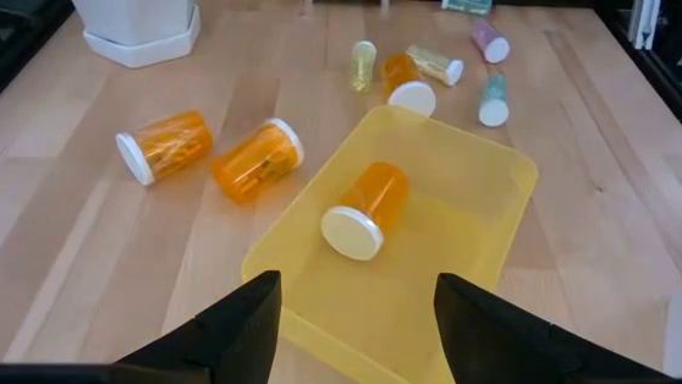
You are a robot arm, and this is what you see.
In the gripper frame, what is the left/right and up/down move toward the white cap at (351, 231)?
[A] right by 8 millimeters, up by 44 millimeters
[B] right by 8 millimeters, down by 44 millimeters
[B]
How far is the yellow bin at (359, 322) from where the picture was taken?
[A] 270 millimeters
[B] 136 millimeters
[A]
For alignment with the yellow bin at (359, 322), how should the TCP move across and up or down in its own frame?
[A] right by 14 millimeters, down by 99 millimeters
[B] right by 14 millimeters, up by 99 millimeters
[A]
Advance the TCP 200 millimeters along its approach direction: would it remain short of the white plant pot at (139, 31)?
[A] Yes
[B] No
[A]
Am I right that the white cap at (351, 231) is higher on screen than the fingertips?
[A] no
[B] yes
[B]
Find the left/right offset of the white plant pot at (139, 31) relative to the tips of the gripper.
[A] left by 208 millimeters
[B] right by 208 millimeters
[A]
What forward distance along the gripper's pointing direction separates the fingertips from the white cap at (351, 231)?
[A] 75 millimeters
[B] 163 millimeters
[B]
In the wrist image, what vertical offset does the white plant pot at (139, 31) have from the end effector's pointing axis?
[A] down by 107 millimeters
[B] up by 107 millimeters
[B]
